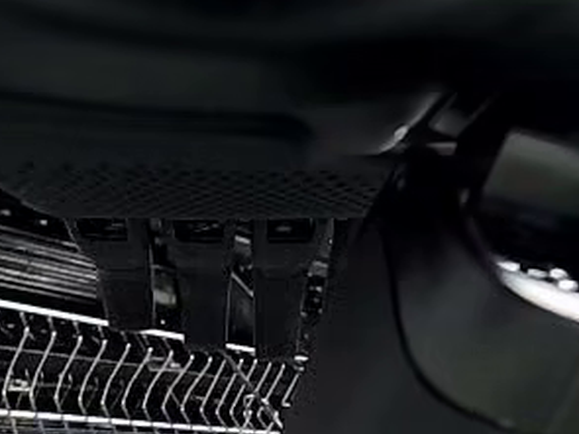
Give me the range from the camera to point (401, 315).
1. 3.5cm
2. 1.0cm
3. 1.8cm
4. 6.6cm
4
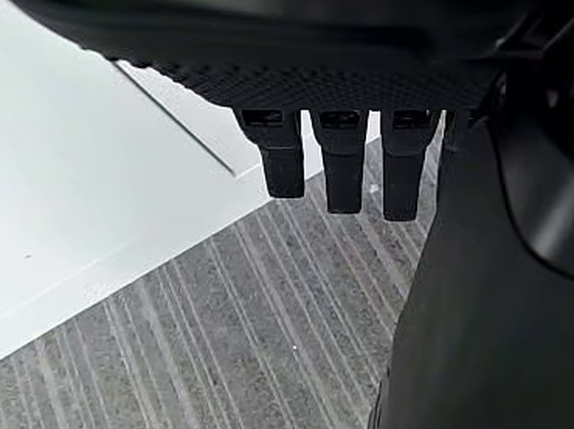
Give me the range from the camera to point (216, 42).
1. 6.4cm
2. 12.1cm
1
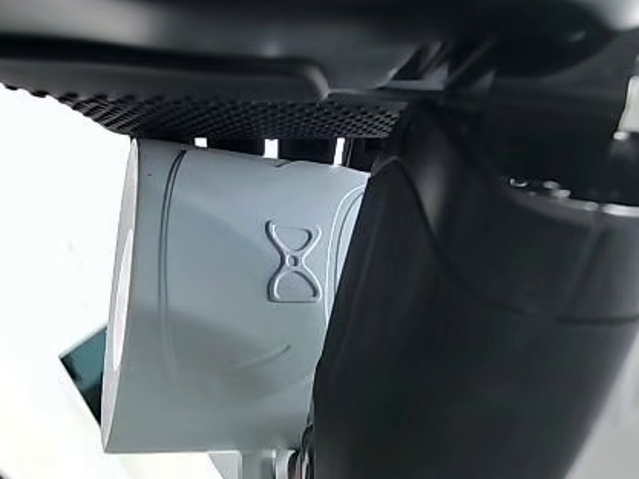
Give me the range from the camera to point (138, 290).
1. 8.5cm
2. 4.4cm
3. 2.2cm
1
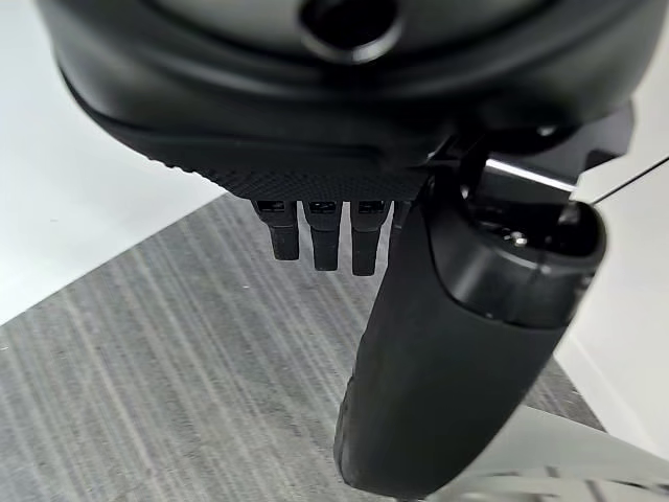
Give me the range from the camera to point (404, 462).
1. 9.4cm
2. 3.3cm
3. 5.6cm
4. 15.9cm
1
